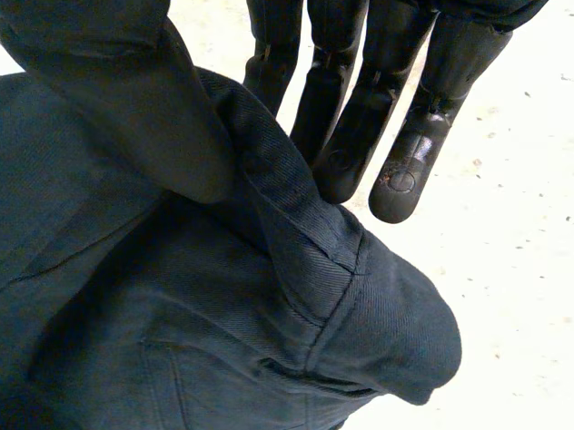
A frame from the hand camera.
[INFO] pixel (562, 39) depth estimate: 51.7 cm
[INFO] distance from camera to pixel (458, 116): 56.2 cm
[INFO] sensor-to-pixel (526, 166) distance: 53.1 cm
[INFO] true distance pixel (472, 292) to pixel (458, 116): 27.6 cm
[INFO] viewer distance to pixel (455, 254): 56.2 cm
[INFO] lens-to-pixel (472, 292) distance: 55.4 cm
[INFO] pixel (546, 183) depth estimate: 52.3 cm
